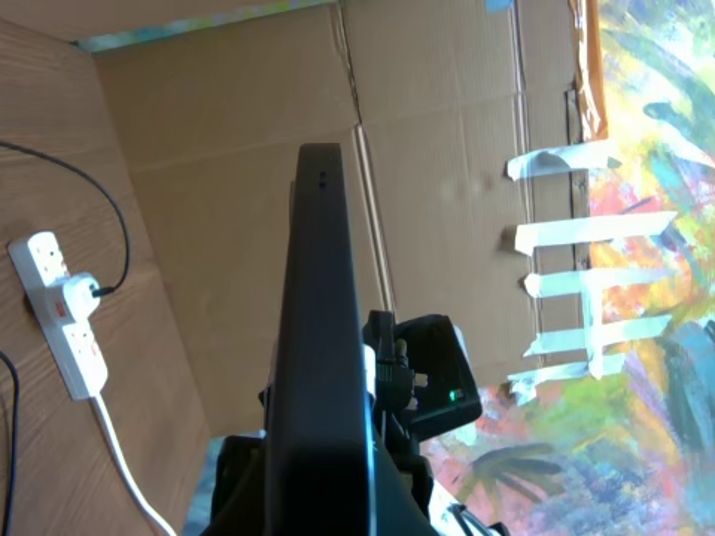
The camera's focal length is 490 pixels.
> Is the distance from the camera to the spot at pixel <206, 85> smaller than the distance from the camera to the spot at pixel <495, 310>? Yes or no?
Yes
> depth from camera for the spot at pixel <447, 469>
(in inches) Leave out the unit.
45.1
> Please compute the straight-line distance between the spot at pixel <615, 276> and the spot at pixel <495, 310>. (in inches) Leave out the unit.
10.2
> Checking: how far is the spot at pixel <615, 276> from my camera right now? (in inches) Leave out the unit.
40.5
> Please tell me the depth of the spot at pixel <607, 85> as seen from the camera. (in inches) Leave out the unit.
35.8
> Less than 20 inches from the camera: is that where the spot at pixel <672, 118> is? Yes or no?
No
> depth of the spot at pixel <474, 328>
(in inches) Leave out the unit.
40.7
